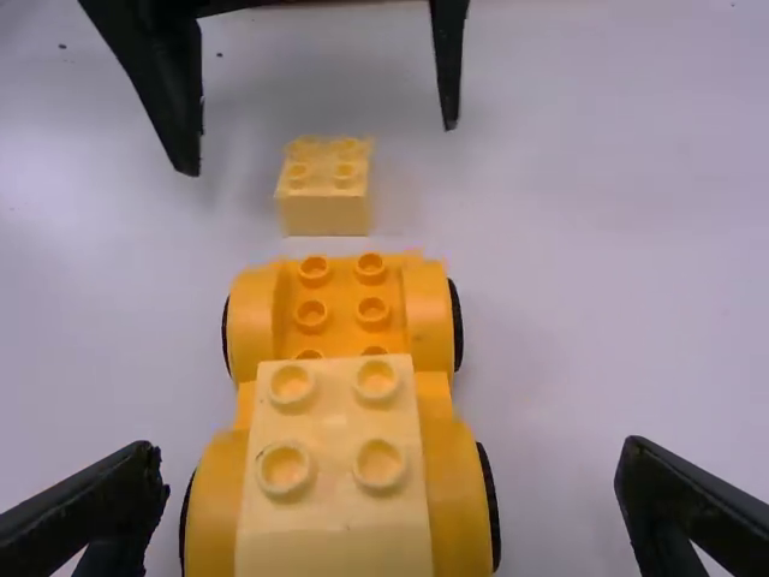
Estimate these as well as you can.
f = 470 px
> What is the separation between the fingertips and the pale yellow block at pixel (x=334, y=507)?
~1.9 centimeters
